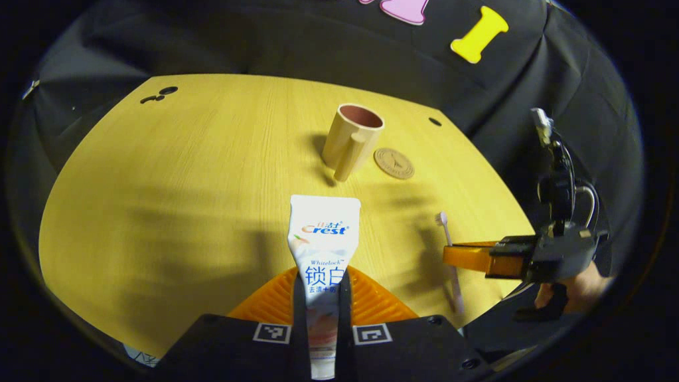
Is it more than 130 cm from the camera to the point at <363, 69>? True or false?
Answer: false
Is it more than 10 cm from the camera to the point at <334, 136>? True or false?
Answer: true
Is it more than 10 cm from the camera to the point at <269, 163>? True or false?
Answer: true
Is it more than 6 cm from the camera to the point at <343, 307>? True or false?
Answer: true
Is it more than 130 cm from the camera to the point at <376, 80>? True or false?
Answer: false
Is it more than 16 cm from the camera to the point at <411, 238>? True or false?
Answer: true
